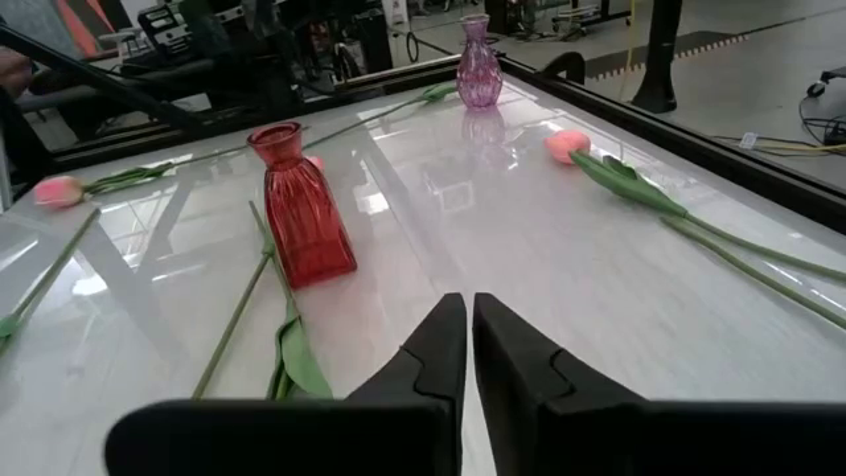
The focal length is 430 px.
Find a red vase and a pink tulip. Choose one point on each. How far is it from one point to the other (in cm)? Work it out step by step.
Red vase: at (309, 233), depth ≈ 30.5 cm
Pink tulip: at (60, 193), depth ≈ 50.2 cm
Difference in the image plane ≈ 35.6 cm
Depth difference = 50.2 − 30.5 = 19.7 cm
Straight-line distance = √(difference in the image plane² + depth difference²) = √(35.6² + 19.7²) = 40.7 cm
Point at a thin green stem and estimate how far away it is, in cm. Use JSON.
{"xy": [266, 257], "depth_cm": 35.2}
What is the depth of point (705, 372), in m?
0.216
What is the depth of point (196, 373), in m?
0.263
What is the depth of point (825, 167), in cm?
194.0
